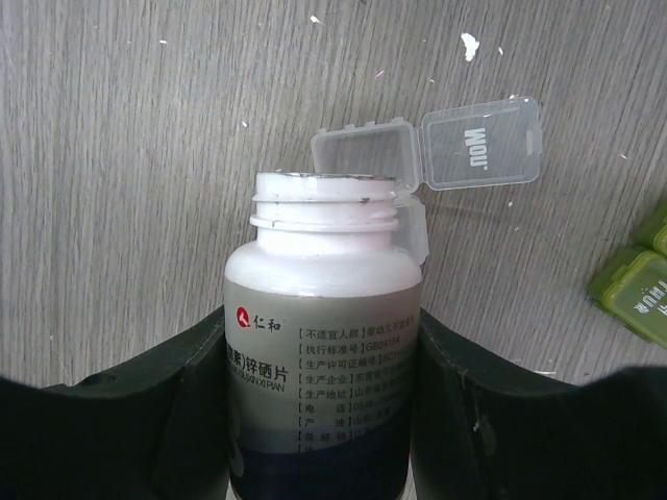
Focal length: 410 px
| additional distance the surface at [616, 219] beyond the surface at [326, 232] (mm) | 92 |
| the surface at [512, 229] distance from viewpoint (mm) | 181 |
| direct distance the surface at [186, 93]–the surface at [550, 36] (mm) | 149 |
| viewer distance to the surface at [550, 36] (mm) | 162 |
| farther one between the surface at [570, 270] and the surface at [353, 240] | surface at [570, 270] |
